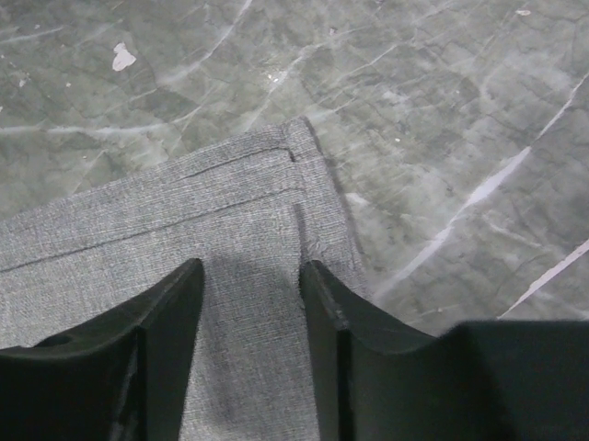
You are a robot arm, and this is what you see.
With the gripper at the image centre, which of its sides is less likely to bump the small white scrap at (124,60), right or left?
Right
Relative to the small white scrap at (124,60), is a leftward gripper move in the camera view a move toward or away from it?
Toward
